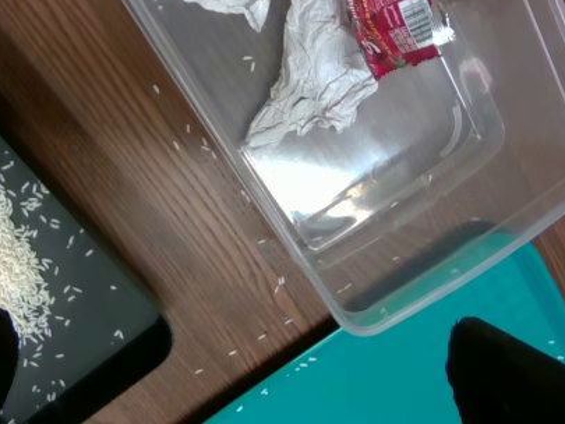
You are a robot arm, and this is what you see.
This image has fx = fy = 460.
How far left or right of the fingertips is the teal tray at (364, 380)? In centimetres, please. Answer: 10.9 right
Up or down relative to the camera picture to get the arm pointing at the teal tray? Answer: down
how far in front of the tool tip is the teal tray, along the approach
In centimetres, please. Answer: 19.1
